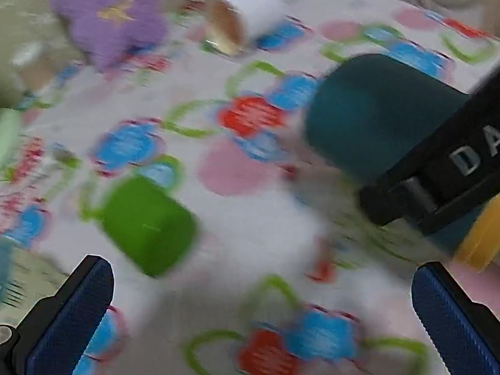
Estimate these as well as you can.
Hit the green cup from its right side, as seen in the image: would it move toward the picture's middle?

no

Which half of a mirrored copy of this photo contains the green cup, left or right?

right

